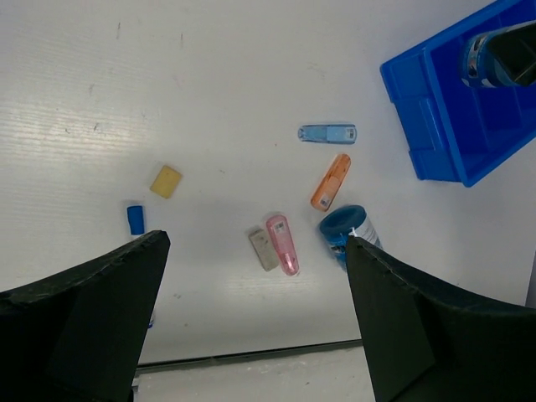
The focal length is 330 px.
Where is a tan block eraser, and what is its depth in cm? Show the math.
Pixel: (166, 182)
Endpoints: (159, 194), (173, 169)
Size in pixels = √((173 − 159)² + (194 − 169)²) = 29 px
Physical size ≈ 3.2 cm
Distance = focal length × physical size ÷ size in pixels = 330 × 3.2 ÷ 29 = 36.4 cm
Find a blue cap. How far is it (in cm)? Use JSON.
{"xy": [135, 213], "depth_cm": 35.7}
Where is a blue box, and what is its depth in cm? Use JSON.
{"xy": [462, 130], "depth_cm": 50.4}
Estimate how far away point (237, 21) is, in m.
0.382
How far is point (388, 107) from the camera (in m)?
0.478
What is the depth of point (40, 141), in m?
0.324
